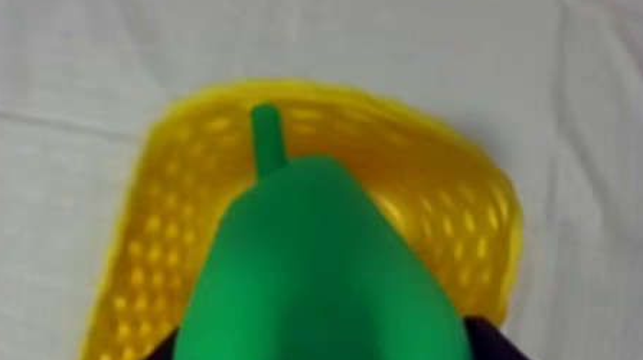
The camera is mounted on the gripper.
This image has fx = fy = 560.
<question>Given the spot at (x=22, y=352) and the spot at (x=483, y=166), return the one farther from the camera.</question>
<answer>spot at (x=22, y=352)</answer>
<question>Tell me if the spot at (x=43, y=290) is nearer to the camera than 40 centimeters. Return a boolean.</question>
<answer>true</answer>
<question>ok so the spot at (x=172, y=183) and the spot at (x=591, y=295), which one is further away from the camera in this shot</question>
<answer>spot at (x=591, y=295)</answer>
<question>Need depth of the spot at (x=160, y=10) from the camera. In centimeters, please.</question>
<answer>36.0</answer>
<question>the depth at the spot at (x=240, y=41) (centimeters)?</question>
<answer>35.8</answer>
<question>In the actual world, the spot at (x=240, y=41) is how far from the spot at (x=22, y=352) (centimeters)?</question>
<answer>24.9</answer>
